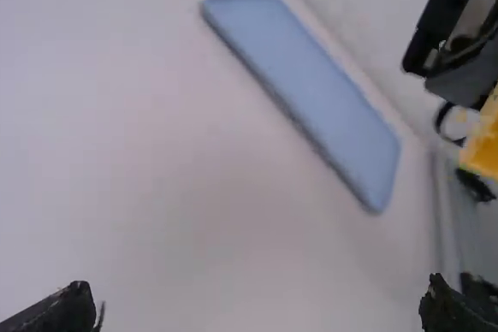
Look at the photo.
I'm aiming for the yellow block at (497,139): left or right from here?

right

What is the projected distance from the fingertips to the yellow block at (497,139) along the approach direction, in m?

0.053 metres

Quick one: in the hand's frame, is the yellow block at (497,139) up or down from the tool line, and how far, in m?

up: 0.030 metres

